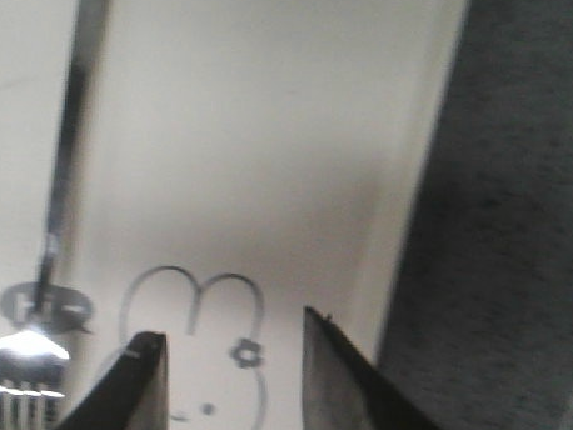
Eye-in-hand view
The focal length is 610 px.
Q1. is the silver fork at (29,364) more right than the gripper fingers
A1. No.

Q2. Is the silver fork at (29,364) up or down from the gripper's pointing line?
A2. Move down.

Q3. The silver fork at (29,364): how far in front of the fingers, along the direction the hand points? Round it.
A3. Looks like 8 centimeters.

